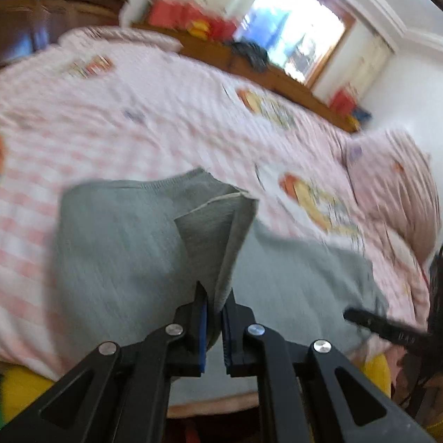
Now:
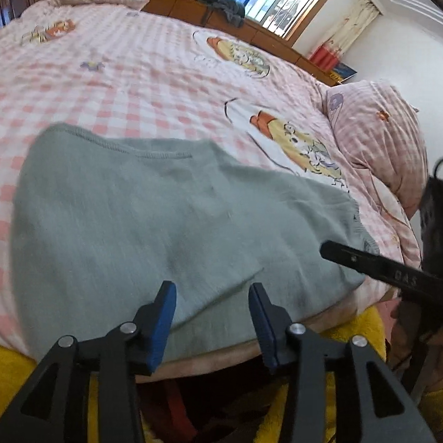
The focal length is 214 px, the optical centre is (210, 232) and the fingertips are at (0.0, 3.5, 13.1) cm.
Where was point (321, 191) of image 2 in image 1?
[340, 254]
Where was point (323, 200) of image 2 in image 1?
[341, 262]
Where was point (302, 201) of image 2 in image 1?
[324, 265]
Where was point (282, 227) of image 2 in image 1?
[305, 288]
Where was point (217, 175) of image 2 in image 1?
[255, 245]
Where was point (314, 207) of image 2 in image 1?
[333, 269]
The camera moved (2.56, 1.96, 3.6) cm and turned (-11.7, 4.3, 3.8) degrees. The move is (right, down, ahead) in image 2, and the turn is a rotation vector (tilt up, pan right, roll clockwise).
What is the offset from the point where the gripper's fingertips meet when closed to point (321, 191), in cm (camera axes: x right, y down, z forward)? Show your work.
In image 1: (340, 254)
Lens distortion: too large to triangulate
Estimated depth ≈ 28.4 cm
Right of the camera ≈ 16.6 cm
Down from the camera ≈ -6.1 cm
Offset = (right, down, depth) − fingertips = (16.6, -6.1, 28.4) − (0.0, 3.5, 13.1) = (16.6, -9.6, 15.3) cm
Between the fingers? no
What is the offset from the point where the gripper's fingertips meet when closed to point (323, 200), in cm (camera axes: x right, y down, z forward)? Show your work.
In image 1: (341, 262)
Lens distortion: too large to triangulate
Estimated depth ≈ 27.9 cm
Right of the camera ≈ 16.5 cm
Down from the camera ≈ -4.7 cm
Offset = (right, down, depth) − fingertips = (16.5, -4.7, 27.9) − (0.0, 3.5, 13.1) = (16.5, -8.2, 14.8) cm
Between the fingers? no
